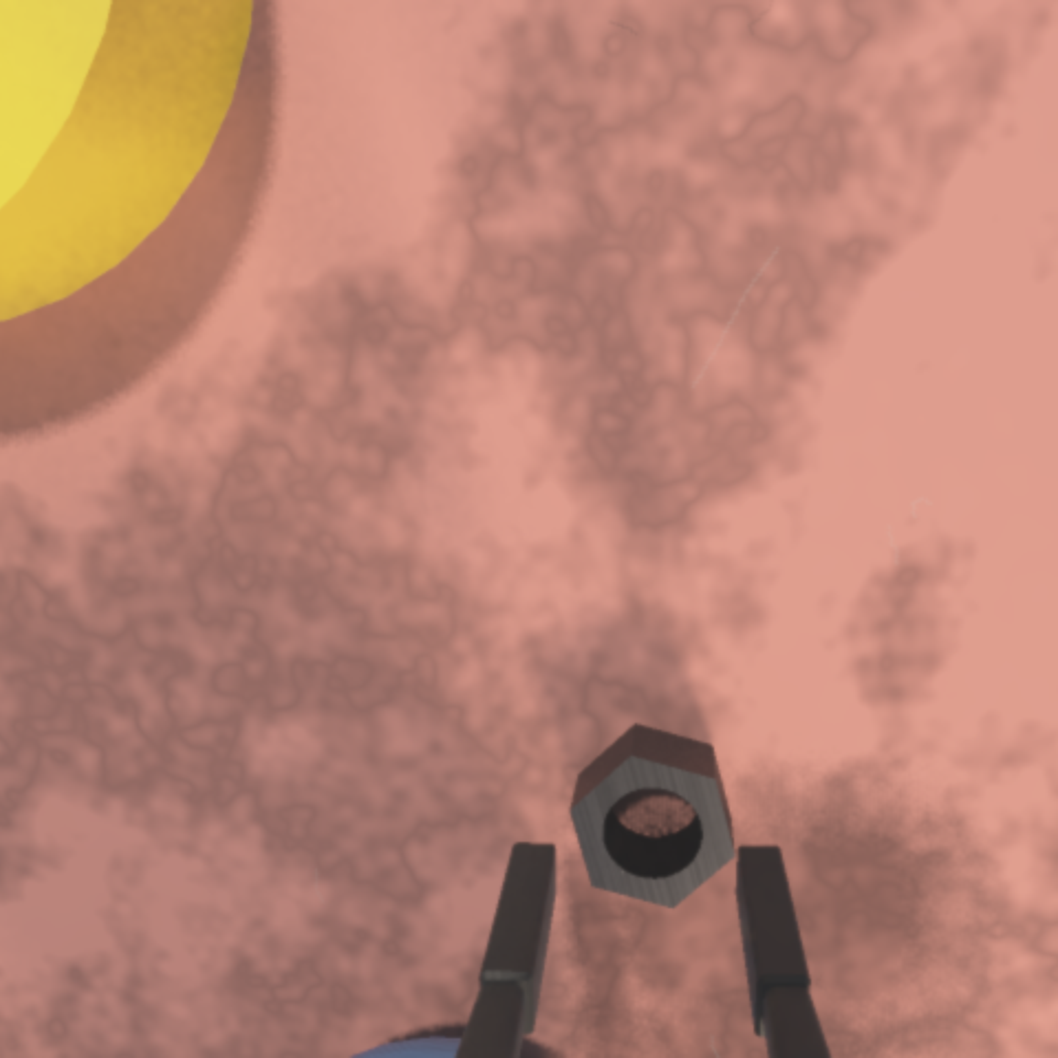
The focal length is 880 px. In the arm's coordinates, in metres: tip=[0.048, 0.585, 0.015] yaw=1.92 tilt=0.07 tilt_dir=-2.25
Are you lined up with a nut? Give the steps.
Nut: pixel (640, 854)
Where the gripper would land: (653, 774)
Gap right in the image ≈ -0.002 m
Gap up in the image ≈ -0.010 m
Image right, in the arm's axes = (cos(yaw), sin(yaw)) = (cos(1.92), sin(1.92)) = (-0.342, 0.940)
Image up, in the arm's axes = (-sin(yaw), cos(yaw)) = (-0.940, -0.342)
Move = gap right × image right + gap up × image up = -0.002 × (-0.342, 0.940) + (-0.010) × (-0.940, -0.342) = (0.010, 0.002) m
New position = tip + move = (0.048, 0.585) + (0.010, 0.002) = (0.058, 0.587) m
Distance to move = √(0.010² + 0.002²) = 0.010 m
Lined up (within 0.02 m)? 0.010 < 0.02, so yes
